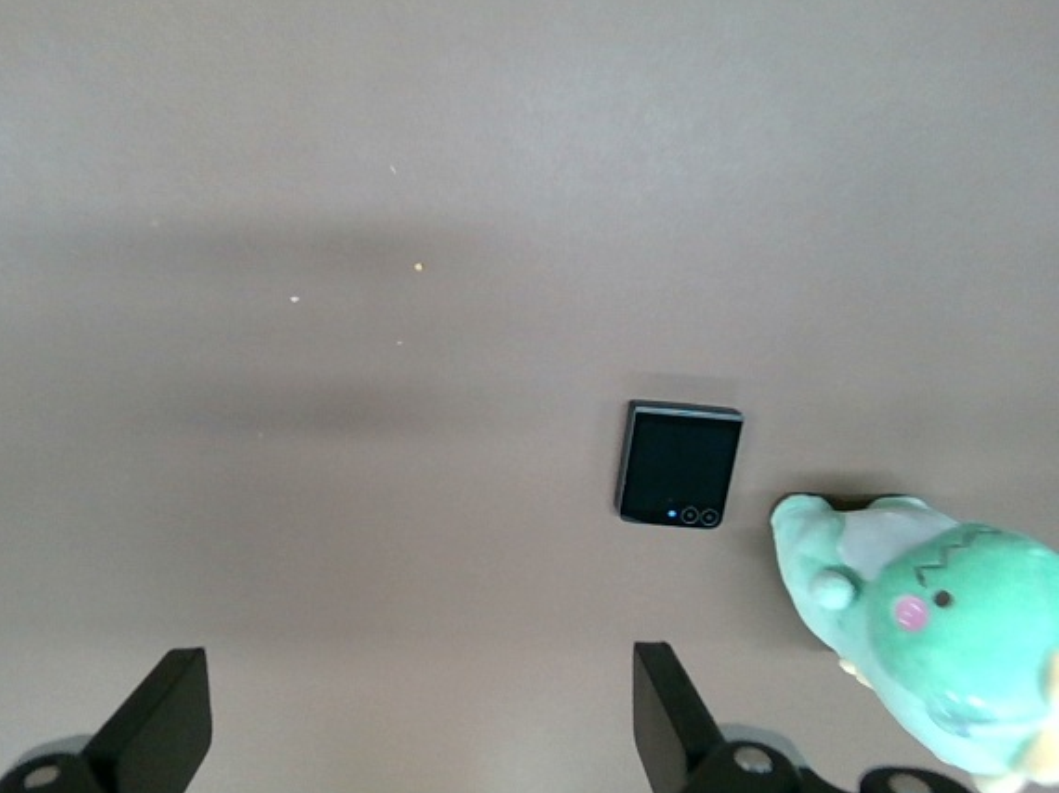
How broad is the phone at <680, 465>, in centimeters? 7.5 cm
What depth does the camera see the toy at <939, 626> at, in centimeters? 34.2 cm
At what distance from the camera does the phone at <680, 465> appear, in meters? 0.473 m
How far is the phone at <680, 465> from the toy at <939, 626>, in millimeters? 170 mm
